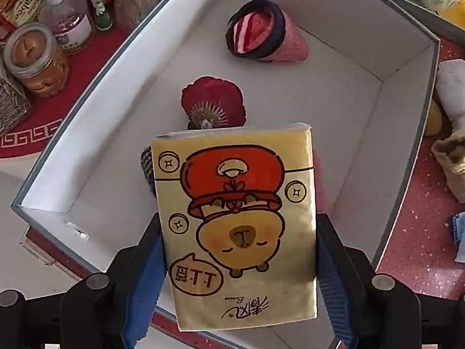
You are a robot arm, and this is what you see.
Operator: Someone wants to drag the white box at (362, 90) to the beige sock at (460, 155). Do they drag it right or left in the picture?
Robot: right
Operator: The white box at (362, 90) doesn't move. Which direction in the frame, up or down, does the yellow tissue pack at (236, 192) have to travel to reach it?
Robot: up
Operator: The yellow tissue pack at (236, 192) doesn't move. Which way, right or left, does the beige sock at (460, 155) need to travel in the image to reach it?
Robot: left
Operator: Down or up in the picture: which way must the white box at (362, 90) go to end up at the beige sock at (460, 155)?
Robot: down
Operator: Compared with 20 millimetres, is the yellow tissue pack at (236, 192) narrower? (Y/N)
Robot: N
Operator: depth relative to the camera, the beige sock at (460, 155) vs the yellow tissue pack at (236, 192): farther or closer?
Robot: farther
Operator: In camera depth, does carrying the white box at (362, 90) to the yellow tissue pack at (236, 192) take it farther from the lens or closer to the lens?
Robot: closer
